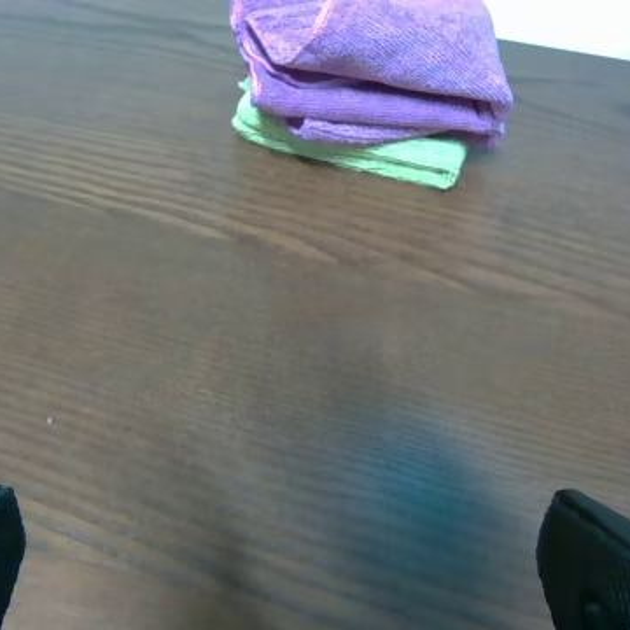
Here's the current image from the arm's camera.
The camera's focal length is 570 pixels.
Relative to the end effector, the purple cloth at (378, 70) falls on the right.
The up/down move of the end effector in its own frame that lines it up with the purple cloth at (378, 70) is 5.6 centimetres up.
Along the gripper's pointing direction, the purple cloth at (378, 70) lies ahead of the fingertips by 26.1 centimetres.
